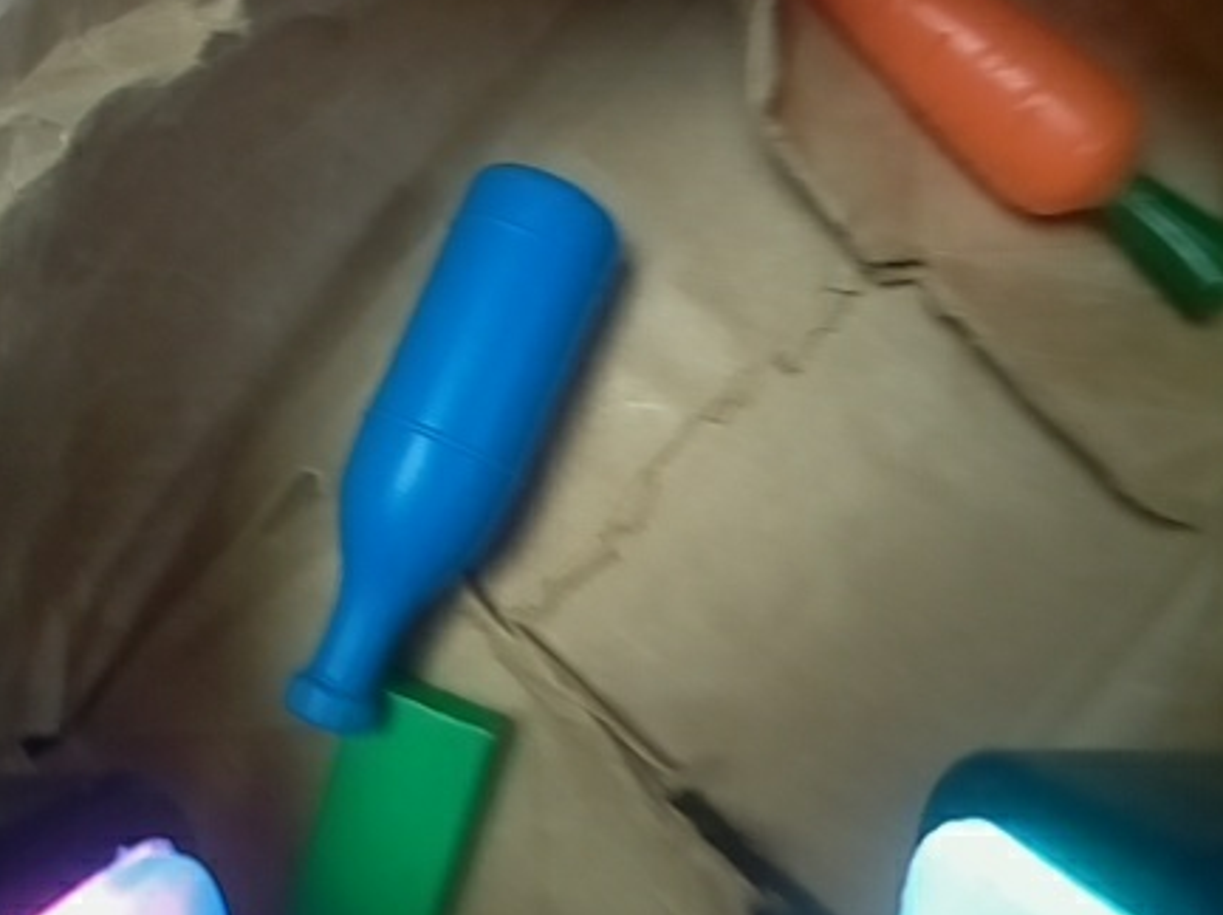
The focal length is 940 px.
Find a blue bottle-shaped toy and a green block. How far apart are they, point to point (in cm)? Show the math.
Blue bottle-shaped toy: at (461, 410), depth: about 17.3 cm
Green block: at (394, 840), depth: about 18.5 cm
Offset in the image plane: about 8.5 cm
Depth offset = 18.5 - 17.3 = 1.2 cm
Straight-line distance = sqrt(offset in the image plane^2 + depth offset^2) = sqrt(8.5^2 + 1.2^2) = 8.6 cm
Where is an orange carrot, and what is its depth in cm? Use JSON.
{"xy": [947, 46], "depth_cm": 17.5}
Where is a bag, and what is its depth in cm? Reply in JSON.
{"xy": [919, 526], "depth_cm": 18.9}
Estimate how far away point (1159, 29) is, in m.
0.173
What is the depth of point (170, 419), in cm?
19.6
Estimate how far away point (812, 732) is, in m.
0.189
